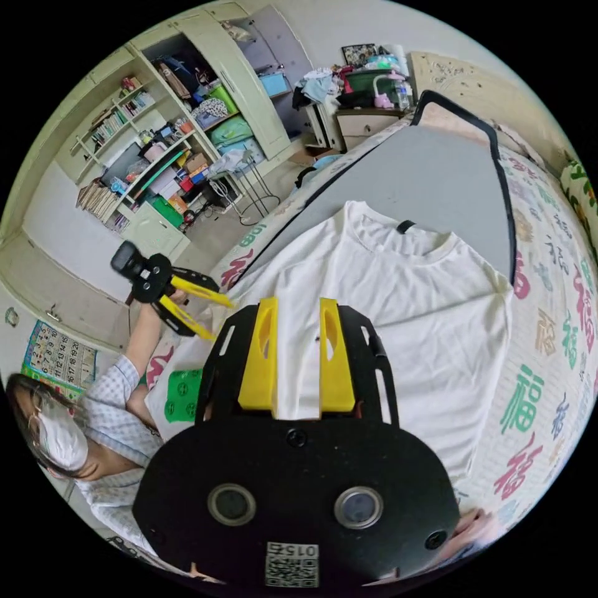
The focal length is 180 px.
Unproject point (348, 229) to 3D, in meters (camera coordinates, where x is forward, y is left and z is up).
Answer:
(0.318, -0.096, 0.149)

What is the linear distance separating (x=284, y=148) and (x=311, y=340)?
2.41 metres

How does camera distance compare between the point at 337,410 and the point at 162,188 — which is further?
the point at 162,188

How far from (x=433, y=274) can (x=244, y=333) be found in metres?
0.28

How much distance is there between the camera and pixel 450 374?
6.48 inches

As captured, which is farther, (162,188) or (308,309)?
(162,188)

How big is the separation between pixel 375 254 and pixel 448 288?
0.430 feet

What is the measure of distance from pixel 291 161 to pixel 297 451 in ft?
6.63

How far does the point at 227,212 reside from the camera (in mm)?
1651

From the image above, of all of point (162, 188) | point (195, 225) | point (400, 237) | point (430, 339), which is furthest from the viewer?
point (195, 225)

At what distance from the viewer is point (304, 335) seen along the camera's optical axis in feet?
0.84

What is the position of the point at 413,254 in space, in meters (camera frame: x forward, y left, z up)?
(0.252, -0.192, 0.086)

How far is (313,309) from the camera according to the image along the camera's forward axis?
0.27 meters

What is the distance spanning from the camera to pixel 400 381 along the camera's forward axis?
18.8 centimetres

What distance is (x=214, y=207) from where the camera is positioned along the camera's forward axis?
178.8 centimetres

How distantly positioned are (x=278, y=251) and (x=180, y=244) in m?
1.88

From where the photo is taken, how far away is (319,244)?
32.3 centimetres

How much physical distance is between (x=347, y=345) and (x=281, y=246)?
1.054ft

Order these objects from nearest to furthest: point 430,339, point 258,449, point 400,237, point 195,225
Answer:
1. point 258,449
2. point 430,339
3. point 400,237
4. point 195,225

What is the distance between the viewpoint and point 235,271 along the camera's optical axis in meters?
0.40

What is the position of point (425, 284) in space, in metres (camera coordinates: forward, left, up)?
(0.225, -0.191, 0.032)

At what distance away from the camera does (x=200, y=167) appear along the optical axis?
130.2 centimetres
